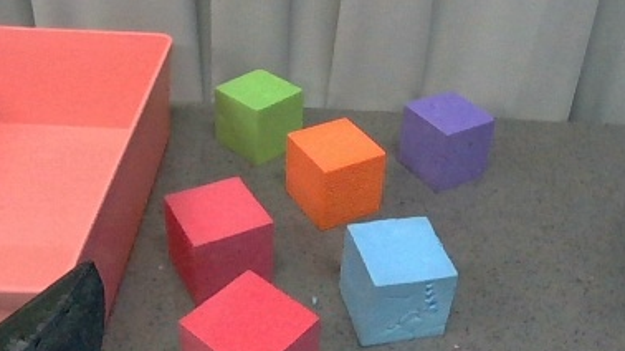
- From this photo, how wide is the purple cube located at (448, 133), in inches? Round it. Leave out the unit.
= 3
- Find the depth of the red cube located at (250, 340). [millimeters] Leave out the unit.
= 375
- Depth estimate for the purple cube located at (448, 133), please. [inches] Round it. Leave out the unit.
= 23
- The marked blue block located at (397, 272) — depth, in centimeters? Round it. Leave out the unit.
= 43
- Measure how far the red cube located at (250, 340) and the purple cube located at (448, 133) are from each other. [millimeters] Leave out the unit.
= 284
